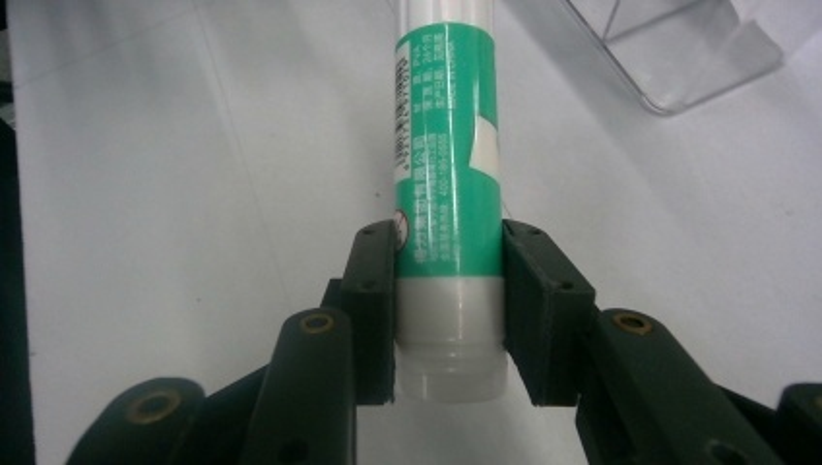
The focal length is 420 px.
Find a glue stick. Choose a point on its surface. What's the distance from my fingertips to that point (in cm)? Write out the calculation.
Where the fingertips would meet: pixel (443, 256), depth ≈ 11.2 cm
Glue stick: pixel (446, 159), depth ≈ 7.7 cm
Forward = object depth − fingertip depth = 7.7 − 11.2 = -3.5 cm
Right of the fingertips ≈ -0.2 cm
Down from the fingertips ≈ -2.0 cm
Total distance = √(forward² + right² + down²) = √((-3.5)² + (-0.2)² + (-2.0)²) = 4.0 cm
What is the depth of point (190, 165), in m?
0.190
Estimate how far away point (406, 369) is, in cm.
8.1
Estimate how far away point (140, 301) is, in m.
0.171
